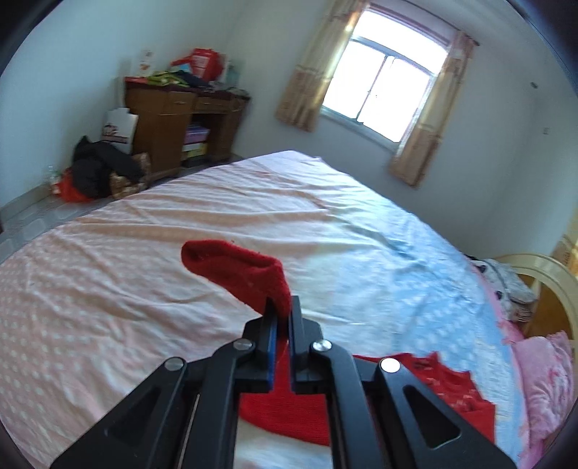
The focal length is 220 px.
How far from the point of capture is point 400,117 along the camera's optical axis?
1599 millimetres

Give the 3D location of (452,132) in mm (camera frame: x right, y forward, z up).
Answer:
(1573, 1374, 1048)

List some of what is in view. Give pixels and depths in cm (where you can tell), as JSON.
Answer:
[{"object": "bed sheet", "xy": [181, 217], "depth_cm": 35.8}, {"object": "headboard", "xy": [549, 274]}, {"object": "wooden desk", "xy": [173, 119], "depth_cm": 120.3}]

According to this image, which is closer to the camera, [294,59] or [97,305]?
[97,305]

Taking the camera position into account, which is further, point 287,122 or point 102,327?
point 287,122

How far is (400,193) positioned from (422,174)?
1.001 feet

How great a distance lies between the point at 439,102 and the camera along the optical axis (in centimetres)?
125.8

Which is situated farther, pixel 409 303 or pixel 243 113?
pixel 243 113

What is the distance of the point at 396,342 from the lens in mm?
338

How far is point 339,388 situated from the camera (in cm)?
5.0

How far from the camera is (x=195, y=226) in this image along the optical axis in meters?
0.353

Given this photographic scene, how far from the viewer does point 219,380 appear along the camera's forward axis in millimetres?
53

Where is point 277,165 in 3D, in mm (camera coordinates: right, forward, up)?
(-16, 846, 322)

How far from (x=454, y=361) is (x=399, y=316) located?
206 mm

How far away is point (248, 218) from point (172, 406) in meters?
0.400

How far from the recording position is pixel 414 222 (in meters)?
1.102

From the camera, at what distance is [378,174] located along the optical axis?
6.088 feet

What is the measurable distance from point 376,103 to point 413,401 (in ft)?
7.434
